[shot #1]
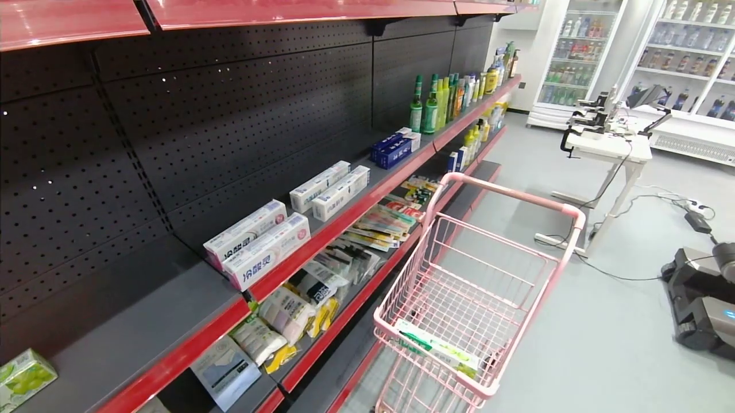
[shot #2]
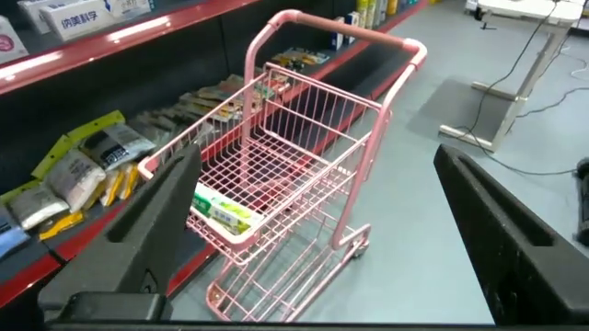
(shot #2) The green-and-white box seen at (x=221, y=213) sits 63 centimetres from the camera.
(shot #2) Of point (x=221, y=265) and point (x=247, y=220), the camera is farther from point (x=221, y=265).
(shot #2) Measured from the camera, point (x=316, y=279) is 117 centimetres away.
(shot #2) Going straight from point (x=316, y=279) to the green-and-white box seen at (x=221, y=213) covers 68 centimetres.
